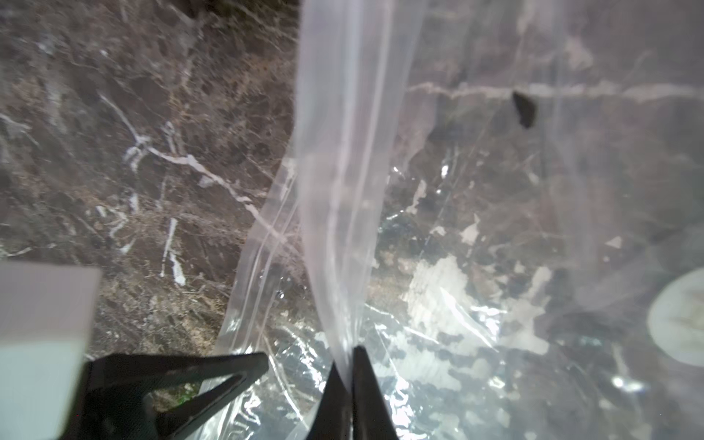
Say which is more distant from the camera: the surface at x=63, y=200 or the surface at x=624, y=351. The surface at x=63, y=200.
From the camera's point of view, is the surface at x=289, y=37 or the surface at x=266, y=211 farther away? The surface at x=266, y=211.
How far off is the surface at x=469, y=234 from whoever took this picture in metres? 0.147 metres.
